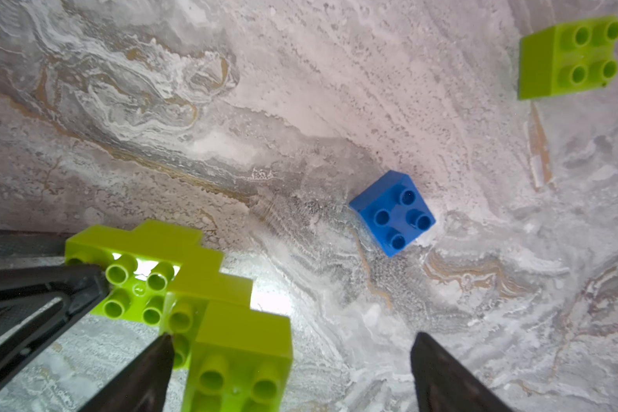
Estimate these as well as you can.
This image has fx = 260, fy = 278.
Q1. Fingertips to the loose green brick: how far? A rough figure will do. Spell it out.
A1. seven inches

